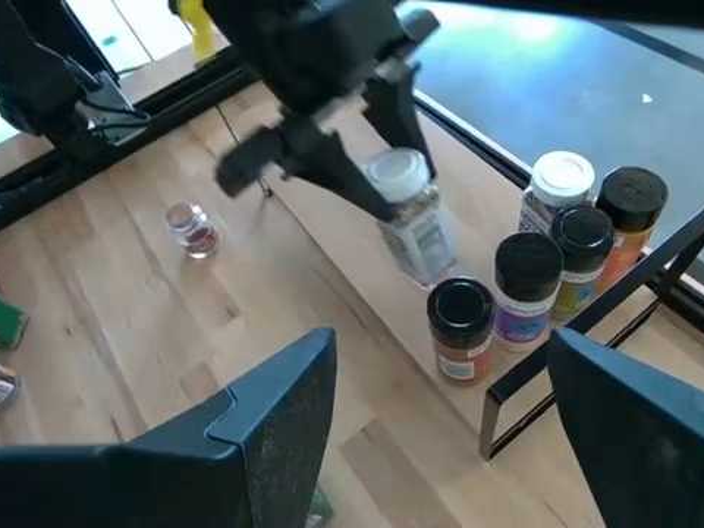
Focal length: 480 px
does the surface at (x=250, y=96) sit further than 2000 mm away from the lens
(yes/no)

No

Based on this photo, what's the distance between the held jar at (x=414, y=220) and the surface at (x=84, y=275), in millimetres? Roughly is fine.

About 455 mm

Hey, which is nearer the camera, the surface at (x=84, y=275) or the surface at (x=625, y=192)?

The surface at (x=625, y=192)

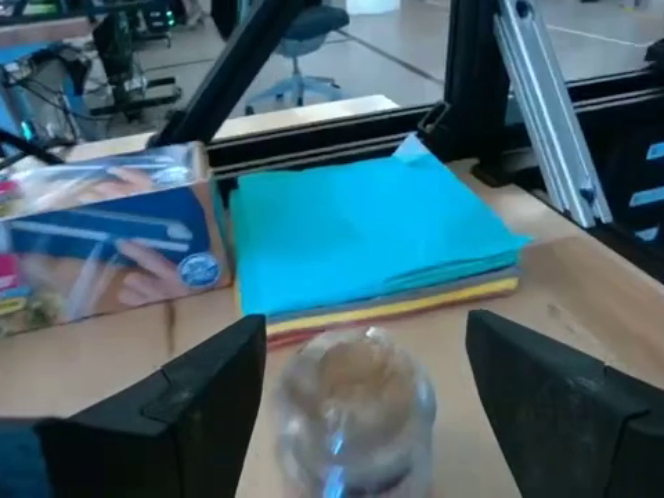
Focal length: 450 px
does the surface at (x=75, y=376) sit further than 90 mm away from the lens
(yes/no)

Yes

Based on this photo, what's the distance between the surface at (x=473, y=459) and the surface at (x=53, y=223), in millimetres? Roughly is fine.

About 185 mm

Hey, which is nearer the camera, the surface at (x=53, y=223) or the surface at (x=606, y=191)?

The surface at (x=53, y=223)

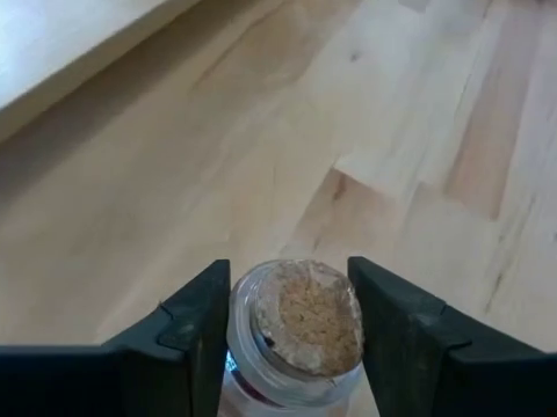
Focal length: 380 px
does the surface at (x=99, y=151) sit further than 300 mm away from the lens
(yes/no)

No

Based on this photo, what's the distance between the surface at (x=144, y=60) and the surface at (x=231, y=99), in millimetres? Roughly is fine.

About 55 mm

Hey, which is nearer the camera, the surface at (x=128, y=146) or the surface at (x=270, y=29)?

The surface at (x=128, y=146)

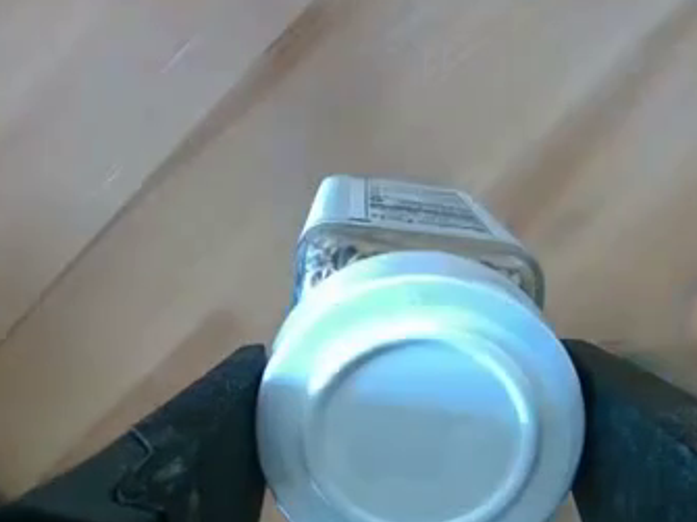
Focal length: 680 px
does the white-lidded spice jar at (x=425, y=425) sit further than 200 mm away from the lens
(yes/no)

No

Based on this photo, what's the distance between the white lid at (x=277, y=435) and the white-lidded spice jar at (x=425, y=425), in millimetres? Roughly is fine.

About 19 mm

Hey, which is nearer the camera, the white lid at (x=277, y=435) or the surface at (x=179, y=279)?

The white lid at (x=277, y=435)

